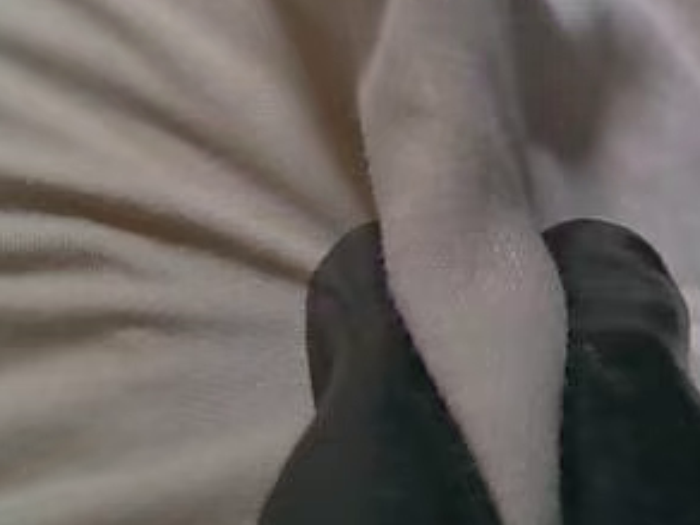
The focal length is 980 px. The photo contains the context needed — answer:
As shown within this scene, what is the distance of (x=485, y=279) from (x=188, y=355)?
71mm

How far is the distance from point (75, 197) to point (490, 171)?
9.2 cm

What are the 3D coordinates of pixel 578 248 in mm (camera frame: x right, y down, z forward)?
(18, -1, 77)

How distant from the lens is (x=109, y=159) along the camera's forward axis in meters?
0.148

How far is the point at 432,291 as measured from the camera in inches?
2.77

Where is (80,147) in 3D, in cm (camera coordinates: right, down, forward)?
(-4.2, -1.8, 15.1)

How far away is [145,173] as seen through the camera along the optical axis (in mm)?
143

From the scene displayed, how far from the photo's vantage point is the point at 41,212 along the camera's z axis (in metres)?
0.156

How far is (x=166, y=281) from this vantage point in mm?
138

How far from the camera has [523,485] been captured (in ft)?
0.198

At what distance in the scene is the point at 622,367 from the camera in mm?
64

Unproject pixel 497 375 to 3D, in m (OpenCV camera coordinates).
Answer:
(0.010, 0.008, 0.065)

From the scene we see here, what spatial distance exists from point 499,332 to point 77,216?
0.100m

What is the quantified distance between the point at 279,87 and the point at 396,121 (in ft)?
0.171

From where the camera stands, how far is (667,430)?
0.061 metres

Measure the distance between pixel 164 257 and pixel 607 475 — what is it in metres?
0.092

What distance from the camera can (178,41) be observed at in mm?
141
